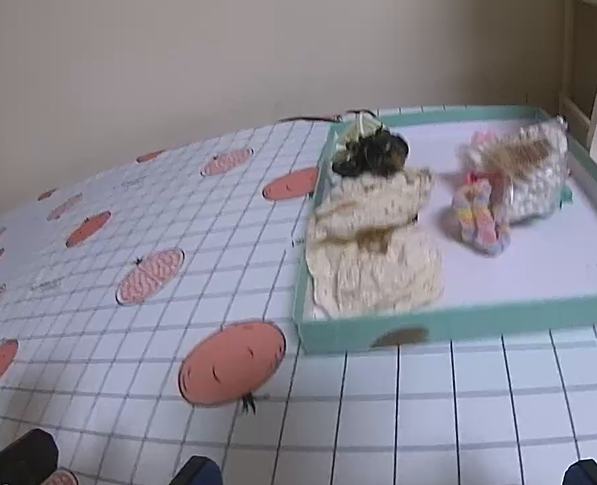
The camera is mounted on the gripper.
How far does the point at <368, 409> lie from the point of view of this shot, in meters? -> 0.188 m
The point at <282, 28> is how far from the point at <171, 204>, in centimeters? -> 30.6 cm
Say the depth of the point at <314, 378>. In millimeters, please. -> 213 mm
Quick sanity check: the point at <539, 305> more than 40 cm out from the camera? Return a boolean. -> false
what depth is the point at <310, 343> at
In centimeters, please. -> 21.8 cm
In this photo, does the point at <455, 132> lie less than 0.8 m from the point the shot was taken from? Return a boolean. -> true
